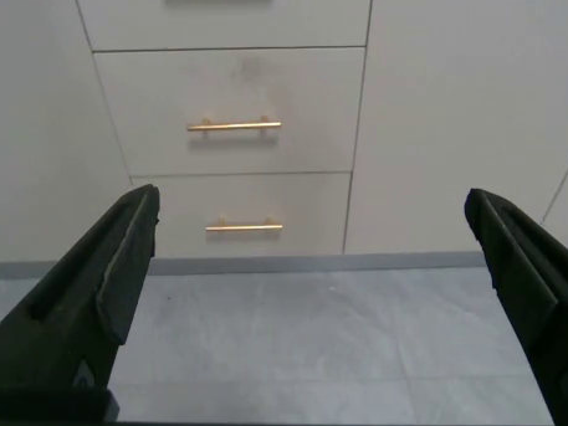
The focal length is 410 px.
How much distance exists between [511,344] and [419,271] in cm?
23.5

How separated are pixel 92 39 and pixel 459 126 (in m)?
0.603

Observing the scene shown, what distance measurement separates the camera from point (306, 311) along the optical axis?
2.911ft

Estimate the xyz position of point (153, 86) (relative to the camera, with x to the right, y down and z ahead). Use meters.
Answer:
(-0.201, -0.196, 0.622)

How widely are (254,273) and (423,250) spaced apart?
39.4 cm

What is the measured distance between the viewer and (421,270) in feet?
3.116

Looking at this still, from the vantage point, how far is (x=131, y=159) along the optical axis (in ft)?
2.329

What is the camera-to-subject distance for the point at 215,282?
95.5 centimetres

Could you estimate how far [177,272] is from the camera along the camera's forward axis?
38.20 inches

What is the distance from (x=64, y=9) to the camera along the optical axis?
1.790ft

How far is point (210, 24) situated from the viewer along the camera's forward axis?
0.567 metres

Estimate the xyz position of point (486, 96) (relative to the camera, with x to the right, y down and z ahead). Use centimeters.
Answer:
(33.9, -19.5, 67.0)

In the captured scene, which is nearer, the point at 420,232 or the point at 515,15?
the point at 515,15

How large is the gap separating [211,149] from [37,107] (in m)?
0.282

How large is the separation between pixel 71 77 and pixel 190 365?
563 millimetres

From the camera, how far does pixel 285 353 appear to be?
81.8 centimetres

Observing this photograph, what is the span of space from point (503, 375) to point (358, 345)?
11.08 inches

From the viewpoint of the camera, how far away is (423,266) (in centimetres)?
96.4

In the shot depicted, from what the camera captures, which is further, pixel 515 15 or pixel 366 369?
pixel 366 369

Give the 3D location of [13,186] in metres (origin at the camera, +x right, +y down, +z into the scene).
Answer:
(-0.509, -0.049, 0.755)
